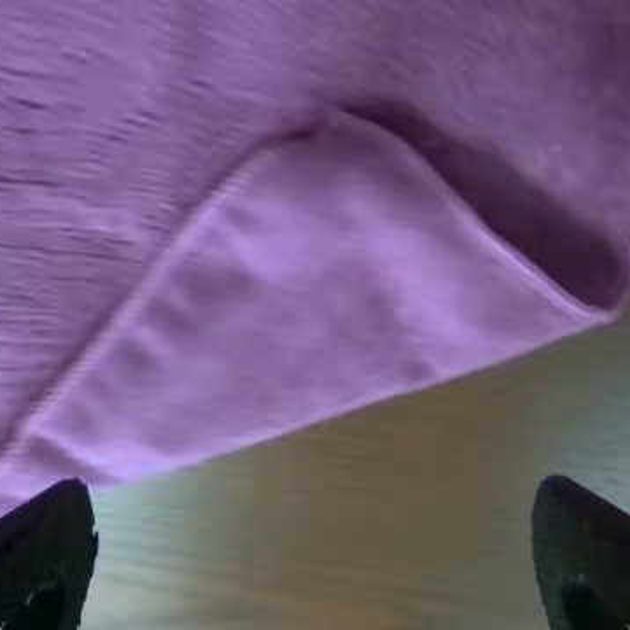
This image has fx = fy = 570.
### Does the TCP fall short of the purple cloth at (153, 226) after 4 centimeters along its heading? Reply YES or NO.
YES

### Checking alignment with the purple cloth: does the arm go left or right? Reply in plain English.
My answer: left.

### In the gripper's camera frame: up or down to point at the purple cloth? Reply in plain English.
In the picture, up.

